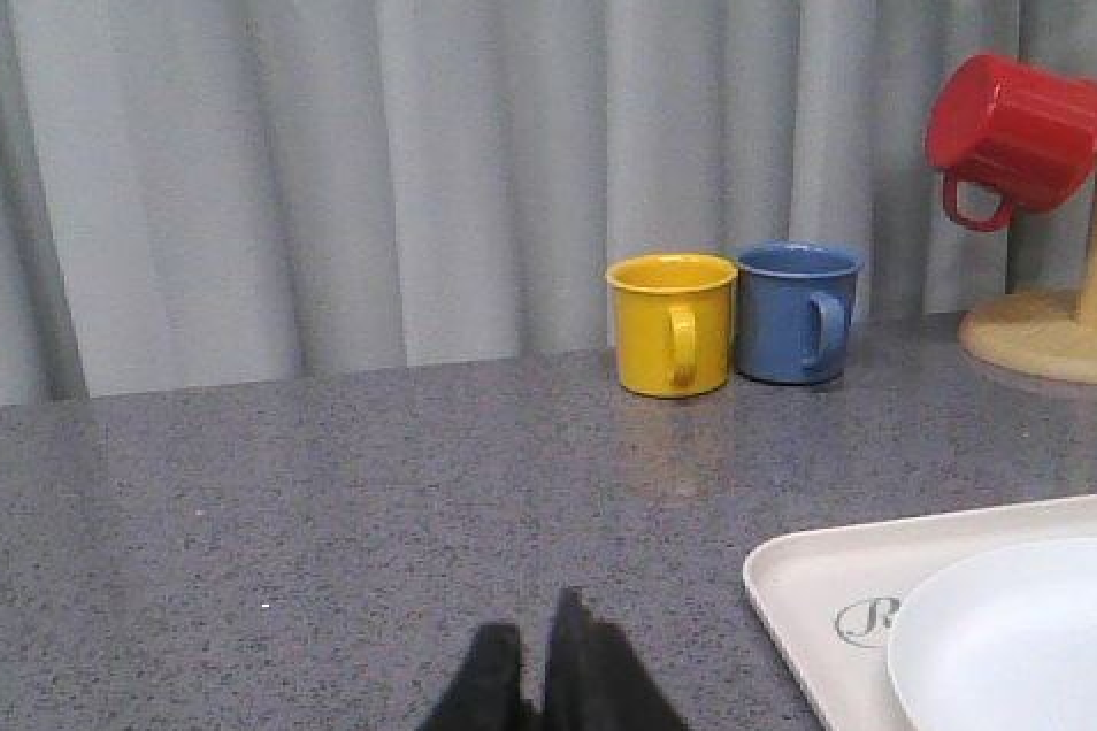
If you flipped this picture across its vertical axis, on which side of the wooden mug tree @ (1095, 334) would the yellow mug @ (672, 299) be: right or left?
right

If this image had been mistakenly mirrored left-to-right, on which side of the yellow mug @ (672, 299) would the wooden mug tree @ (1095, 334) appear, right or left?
left

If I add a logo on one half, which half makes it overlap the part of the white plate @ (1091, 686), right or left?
right

